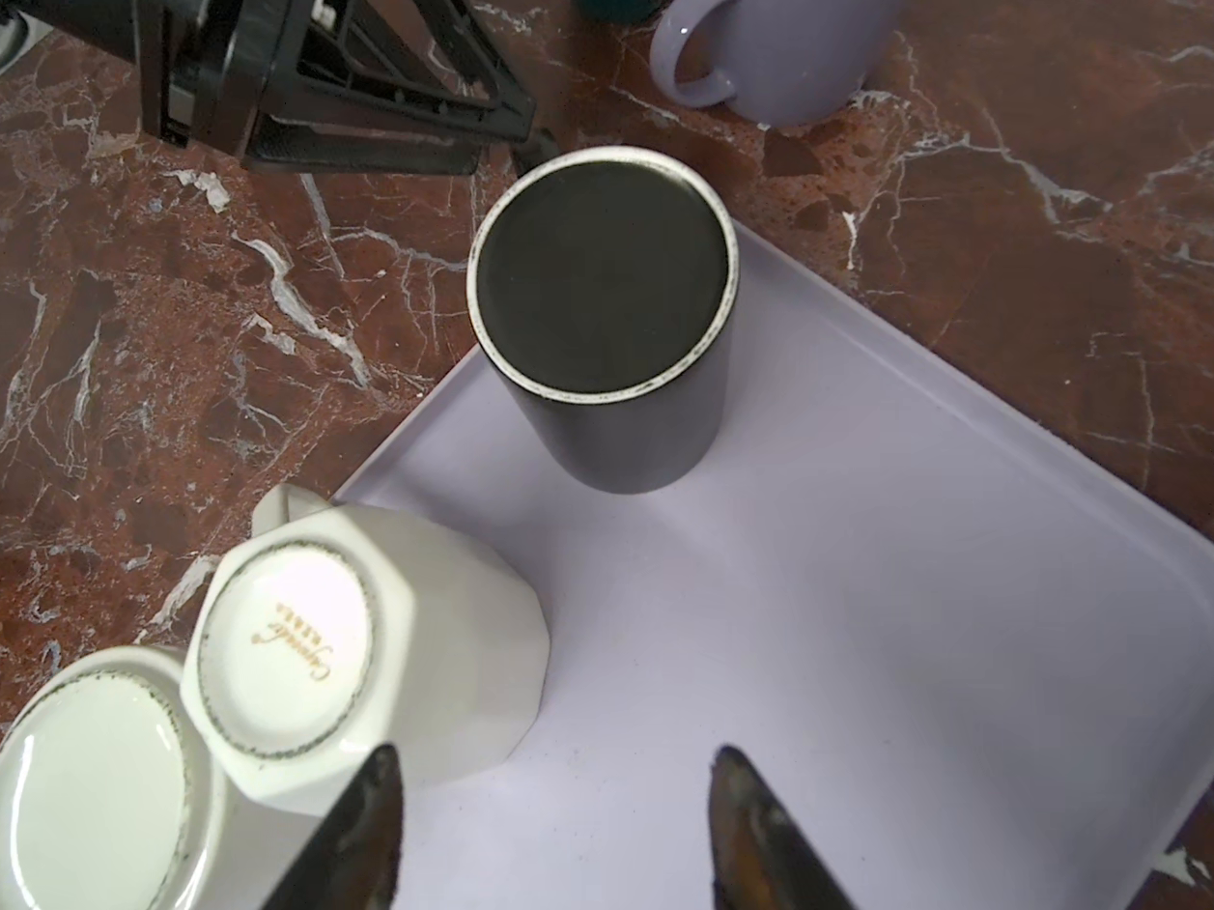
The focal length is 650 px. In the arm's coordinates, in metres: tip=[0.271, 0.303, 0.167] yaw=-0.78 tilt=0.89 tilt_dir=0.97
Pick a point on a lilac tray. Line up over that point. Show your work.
Lilac tray: at (979, 657)
Going straight down, the gripper lands at: (643, 733)
Offset right in the picture ≈ 0.113 m
Offset up in the picture ≈ 0.023 m
Picture right, in the arm's axes = (cos(yaw), sin(yaw)) = (cos(-0.78), sin(-0.78)) = (0.711, -0.703)
Picture up, in the arm's axes = (-sin(yaw), cos(yaw)) = (0.703, 0.711)
Move = offset right × picture right + offset up × picture up = 0.113 × (0.711, -0.703) + 0.023 × (0.703, 0.711) = (0.097, -0.063) m
New position = tip + move = (0.271, 0.303) + (0.097, -0.063) = (0.368, 0.240) m
Length of the move = √(0.097² + (-0.063)²) = 0.116 m
Already lined up (within 0.02 m)? 0.116 ≥ 0.02, so no
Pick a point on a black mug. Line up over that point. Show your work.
Black mug: at (606, 242)
Going straight down, the gripper lands at: (643, 733)
Offset right in the picture ≈ 0.003 m
Offset up in the picture ≈ 0.125 m
Picture right, in the arm's axes = (cos(yaw), sin(yaw)) = (cos(-0.78), sin(-0.78)) = (0.711, -0.703)
Picture up, in the arm's axes = (-sin(yaw), cos(yaw)) = (0.703, 0.711)
Move = offset right × picture right + offset up × picture up = 0.003 × (0.711, -0.703) + 0.125 × (0.703, 0.711) = (0.090, 0.087) m
New position = tip + move = (0.271, 0.303) + (0.090, 0.087) = (0.361, 0.390) m
Length of the move = √(0.090² + 0.087²) = 0.125 m
Already lined up (within 0.02 m)? 0.125 ≥ 0.02, so no
